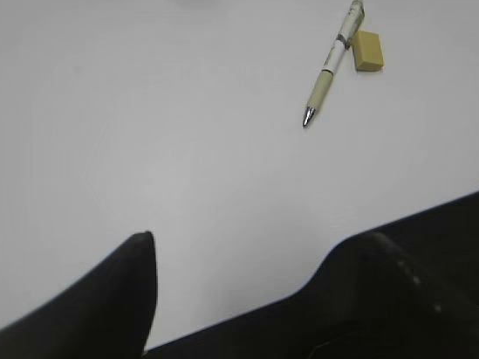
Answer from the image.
For the tool to point directly at the yellow eraser at pixel <366, 50>, does it move up or down in the camera picture? Answer in JSON.
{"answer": "up"}
In order to align with the yellow eraser at pixel <366, 50>, should the arm translate left or right? Answer in JSON.
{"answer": "right"}
How far forward of the tool tip is the yellow eraser at pixel <366, 50>, along the tool axis in cm? Roughly is fine. Answer in JSON.
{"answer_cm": 27}
